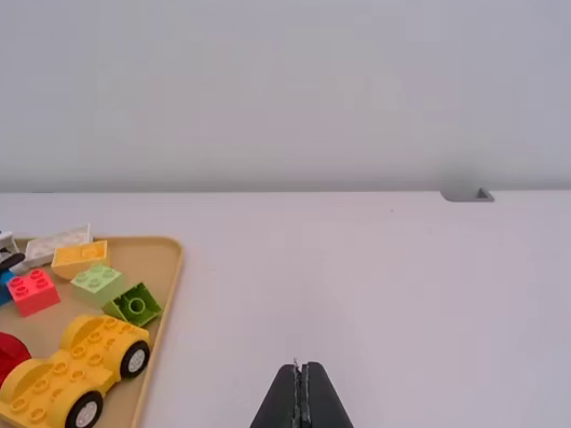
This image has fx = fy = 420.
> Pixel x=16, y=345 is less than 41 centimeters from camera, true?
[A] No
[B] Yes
B
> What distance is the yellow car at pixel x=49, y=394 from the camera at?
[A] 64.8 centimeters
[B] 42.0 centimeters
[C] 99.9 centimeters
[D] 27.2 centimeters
D
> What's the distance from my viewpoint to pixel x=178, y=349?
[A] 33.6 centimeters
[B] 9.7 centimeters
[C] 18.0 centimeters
A
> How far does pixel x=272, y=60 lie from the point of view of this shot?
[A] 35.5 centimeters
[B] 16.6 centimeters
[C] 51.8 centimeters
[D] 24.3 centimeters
C
